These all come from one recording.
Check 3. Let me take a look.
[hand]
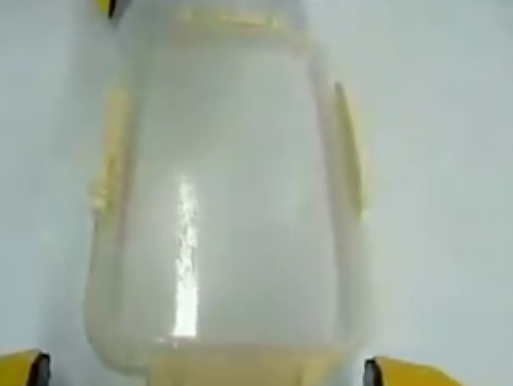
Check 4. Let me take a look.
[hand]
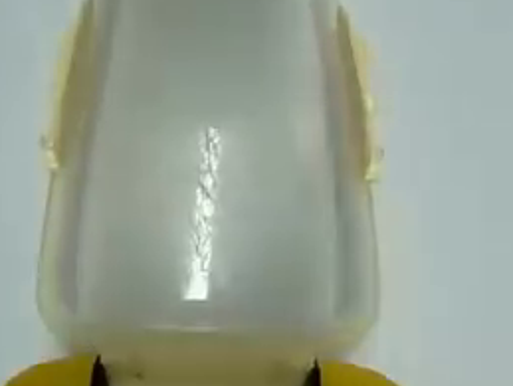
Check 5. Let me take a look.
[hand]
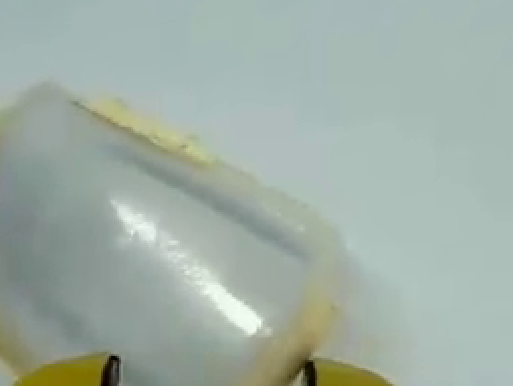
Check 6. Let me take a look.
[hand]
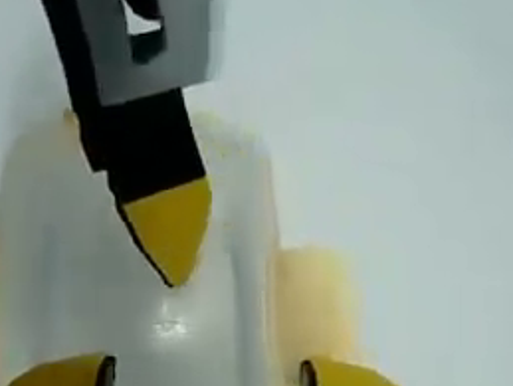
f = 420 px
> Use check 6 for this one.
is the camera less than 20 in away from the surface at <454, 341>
yes
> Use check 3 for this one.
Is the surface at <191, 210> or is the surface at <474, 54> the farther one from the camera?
the surface at <474, 54>
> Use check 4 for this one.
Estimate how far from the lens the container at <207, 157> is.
about 5.3 in
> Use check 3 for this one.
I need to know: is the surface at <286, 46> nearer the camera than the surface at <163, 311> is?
no
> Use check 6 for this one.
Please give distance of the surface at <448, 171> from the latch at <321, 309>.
about 5.5 in
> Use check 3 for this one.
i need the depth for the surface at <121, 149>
about 7.2 in
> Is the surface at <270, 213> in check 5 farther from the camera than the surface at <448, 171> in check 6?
no
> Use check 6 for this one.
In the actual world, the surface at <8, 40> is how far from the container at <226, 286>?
about 9.1 in
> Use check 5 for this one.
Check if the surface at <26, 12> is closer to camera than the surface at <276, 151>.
no
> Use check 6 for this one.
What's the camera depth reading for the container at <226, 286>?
about 8.6 in
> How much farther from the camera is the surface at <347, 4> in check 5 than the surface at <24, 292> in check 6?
2.6 in
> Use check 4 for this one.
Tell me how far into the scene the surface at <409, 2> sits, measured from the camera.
about 7.6 in
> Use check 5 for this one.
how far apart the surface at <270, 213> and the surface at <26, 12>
about 12.4 in
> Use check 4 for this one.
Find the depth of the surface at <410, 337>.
about 5.5 in
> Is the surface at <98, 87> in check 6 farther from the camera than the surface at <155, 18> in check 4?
no
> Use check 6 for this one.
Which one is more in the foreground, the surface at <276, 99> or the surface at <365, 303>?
the surface at <365, 303>
